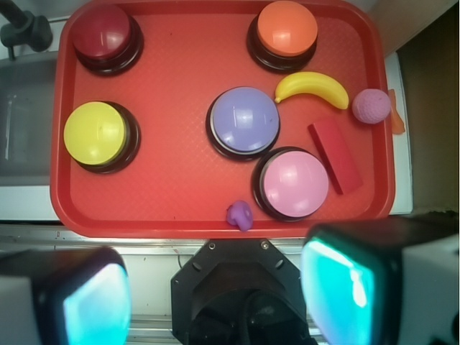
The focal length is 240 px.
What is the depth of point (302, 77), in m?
0.268
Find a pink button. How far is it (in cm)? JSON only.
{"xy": [295, 184], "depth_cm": 25.3}
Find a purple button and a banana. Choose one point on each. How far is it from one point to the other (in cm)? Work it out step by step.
Purple button: pixel (244, 120), depth ~ 25.4 cm
Banana: pixel (313, 87), depth ~ 27.0 cm
Gap across the image ~ 9.3 cm
Depth gap = 27.0 - 25.4 = 1.6 cm
Distance = sqrt(gap across the image**2 + depth gap**2) = sqrt(9.3**2 + 1.6**2) = 9.4 cm
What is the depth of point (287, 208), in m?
0.253
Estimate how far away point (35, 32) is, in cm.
26.9
